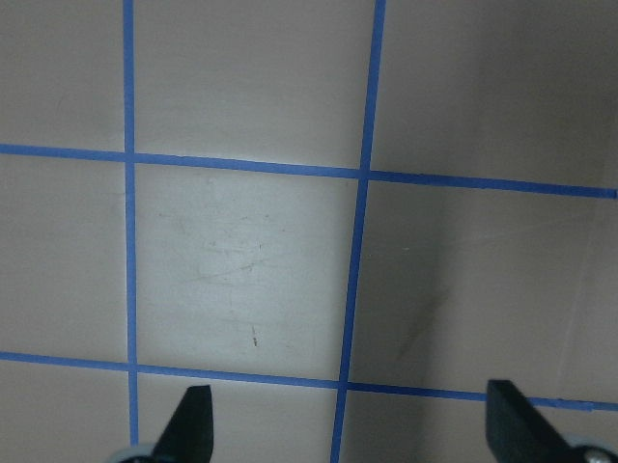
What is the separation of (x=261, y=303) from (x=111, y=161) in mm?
215

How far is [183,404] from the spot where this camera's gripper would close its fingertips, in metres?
0.06

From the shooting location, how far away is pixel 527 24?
418 millimetres

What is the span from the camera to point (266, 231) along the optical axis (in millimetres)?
470

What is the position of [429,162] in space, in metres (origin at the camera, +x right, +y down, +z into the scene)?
(0.117, -0.069, 0.449)

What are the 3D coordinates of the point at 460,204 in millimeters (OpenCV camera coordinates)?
(150, -27, 457)

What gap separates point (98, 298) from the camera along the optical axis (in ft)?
1.62

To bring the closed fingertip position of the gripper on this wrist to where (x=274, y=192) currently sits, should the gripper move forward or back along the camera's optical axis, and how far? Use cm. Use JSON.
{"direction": "forward", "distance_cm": 30.0}

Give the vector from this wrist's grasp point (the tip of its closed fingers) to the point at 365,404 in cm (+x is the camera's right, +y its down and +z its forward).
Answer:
(4.8, 14.0, 35.0)

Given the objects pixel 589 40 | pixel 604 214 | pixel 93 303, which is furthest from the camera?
pixel 93 303

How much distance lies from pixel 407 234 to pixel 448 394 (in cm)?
19.3

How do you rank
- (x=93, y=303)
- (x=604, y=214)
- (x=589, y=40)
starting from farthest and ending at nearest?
1. (x=93, y=303)
2. (x=604, y=214)
3. (x=589, y=40)

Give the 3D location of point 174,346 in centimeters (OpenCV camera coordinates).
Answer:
(-15.6, 13.1, 50.3)

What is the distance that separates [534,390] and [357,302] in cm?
22.5

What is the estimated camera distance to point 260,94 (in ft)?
1.44

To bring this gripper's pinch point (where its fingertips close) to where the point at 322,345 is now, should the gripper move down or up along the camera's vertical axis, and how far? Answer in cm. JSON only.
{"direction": "down", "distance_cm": 7.0}

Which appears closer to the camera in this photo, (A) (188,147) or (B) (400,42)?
(B) (400,42)

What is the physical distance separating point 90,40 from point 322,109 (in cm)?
23.6

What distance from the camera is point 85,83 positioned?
0.44 meters

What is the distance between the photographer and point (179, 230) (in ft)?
1.55

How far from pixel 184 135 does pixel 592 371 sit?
50.9 cm

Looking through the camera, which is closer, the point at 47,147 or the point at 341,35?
the point at 341,35

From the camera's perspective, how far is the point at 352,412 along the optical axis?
0.51 meters

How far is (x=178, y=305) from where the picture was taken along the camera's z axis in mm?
492

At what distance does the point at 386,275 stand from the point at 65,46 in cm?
39.7

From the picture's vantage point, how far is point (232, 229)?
1.544ft
